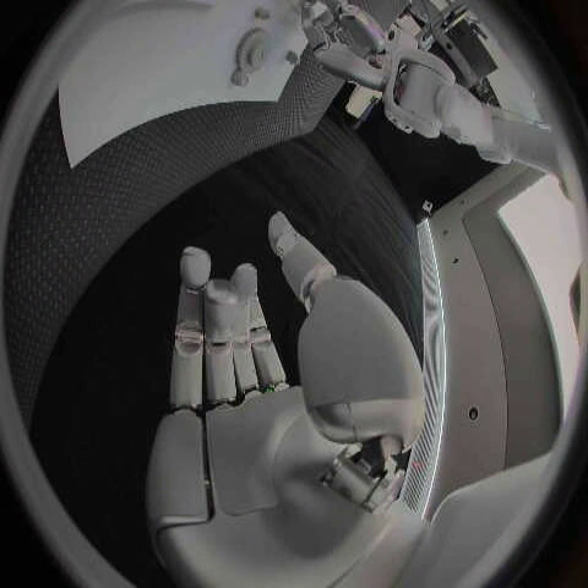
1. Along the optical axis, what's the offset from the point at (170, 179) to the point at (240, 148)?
4.6 in
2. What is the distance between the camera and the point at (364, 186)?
61.9 in
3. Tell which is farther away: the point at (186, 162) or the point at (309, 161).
The point at (309, 161)
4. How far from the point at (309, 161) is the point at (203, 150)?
45.7 in
